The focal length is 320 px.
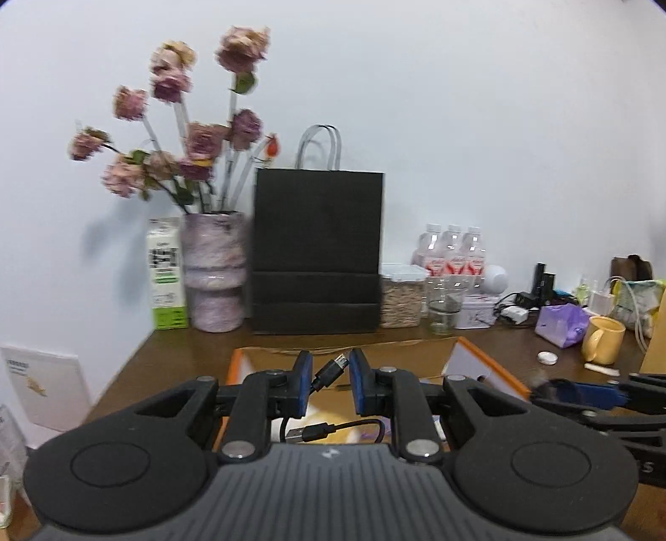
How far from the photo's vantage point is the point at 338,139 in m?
0.679

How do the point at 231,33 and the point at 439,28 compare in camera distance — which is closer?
the point at 231,33

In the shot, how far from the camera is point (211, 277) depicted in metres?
0.576

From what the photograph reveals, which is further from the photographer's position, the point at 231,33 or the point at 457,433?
the point at 231,33

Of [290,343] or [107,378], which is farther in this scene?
[107,378]

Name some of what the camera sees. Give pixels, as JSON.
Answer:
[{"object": "USB plug", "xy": [329, 372]}]

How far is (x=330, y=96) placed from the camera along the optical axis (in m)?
0.652

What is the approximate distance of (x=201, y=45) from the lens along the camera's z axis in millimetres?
572

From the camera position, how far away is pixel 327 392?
42.7 centimetres

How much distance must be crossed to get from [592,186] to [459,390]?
1197mm

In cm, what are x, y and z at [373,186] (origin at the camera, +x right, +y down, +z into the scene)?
(7.8, -16.4, 59.7)

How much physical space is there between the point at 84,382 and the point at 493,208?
1305mm

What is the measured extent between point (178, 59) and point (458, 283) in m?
0.765

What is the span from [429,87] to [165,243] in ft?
2.360

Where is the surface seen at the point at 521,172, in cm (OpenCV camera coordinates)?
(54.2, -28.5, 75.9)

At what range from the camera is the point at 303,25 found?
59.8 cm

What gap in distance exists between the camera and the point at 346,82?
25.52 inches

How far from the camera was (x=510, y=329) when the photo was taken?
66.8 centimetres
